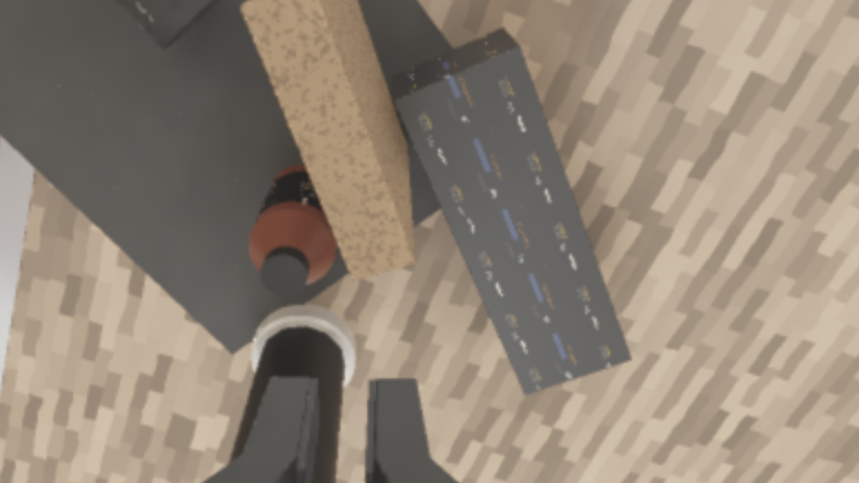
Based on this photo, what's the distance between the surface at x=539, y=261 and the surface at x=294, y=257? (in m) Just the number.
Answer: 0.175
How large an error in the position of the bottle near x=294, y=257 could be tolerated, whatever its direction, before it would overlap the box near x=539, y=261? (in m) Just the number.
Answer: 0.072
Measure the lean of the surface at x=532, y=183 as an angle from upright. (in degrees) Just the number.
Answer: 90
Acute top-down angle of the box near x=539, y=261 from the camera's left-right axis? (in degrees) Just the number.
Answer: 68
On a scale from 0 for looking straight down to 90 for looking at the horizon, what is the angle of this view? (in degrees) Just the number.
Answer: 26
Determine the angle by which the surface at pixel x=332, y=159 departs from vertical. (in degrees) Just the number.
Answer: 90
